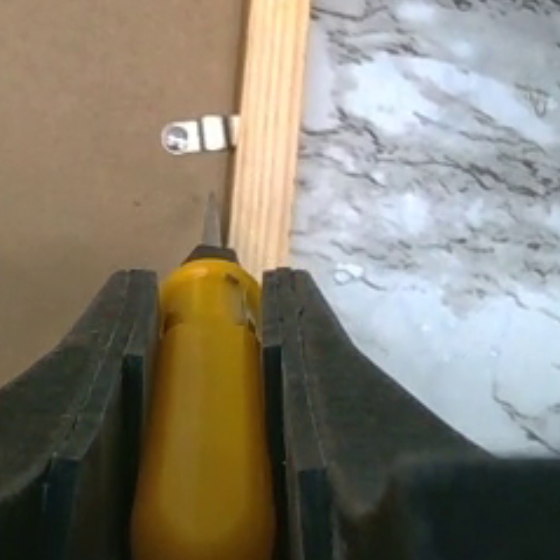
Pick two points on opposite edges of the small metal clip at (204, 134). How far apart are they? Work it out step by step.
Actual span ≈ 1.9 cm
Endpoints: (162, 134), (235, 134)
Apparent span = 235 - 162 = 73 px
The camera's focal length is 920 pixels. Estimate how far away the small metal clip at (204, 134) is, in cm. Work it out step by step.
Distance from the camera = focal length × actual span / apparent span = 920 × 1.9 / 73 = 23.9 cm
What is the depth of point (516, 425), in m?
0.239
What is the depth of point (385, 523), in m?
0.032
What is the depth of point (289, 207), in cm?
22.4
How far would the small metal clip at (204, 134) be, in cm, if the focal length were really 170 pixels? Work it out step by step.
Distance from the camera = focal length × actual span / apparent span = 170 × 1.9 / 73 = 4.4 cm
